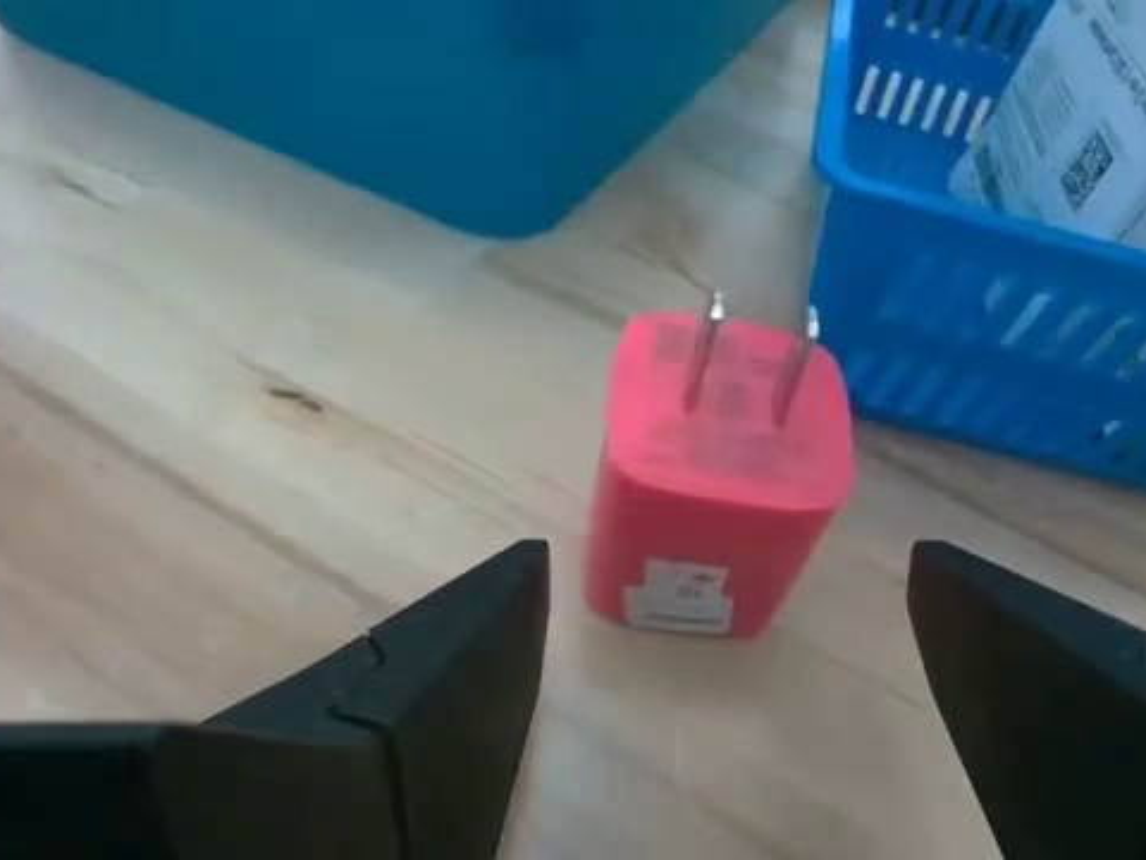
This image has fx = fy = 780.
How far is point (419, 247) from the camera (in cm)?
17.8
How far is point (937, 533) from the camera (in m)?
0.149
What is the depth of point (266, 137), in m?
0.186
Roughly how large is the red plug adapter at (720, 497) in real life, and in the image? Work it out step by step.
Real size ≈ 4.9 cm
Opposite edges: (703, 634), (744, 322)
Size in the image = √((744 - 703)² + (634 - 322)²) = 315 px
